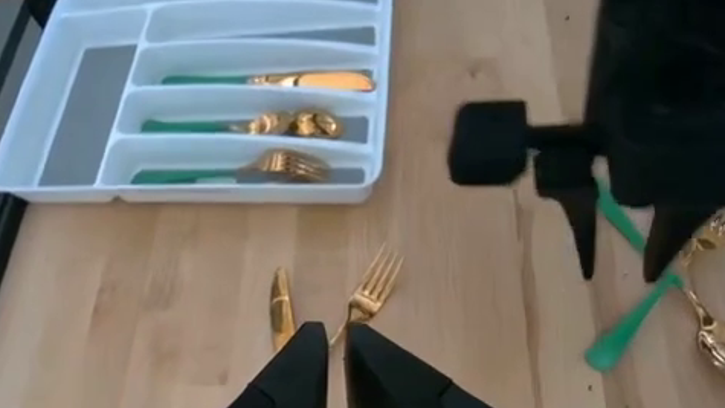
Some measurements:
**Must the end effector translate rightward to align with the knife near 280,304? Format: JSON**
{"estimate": false}

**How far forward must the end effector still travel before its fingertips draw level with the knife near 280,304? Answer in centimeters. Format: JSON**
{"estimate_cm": 28.6}

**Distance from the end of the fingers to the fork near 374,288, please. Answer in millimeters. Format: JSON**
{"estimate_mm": 307}

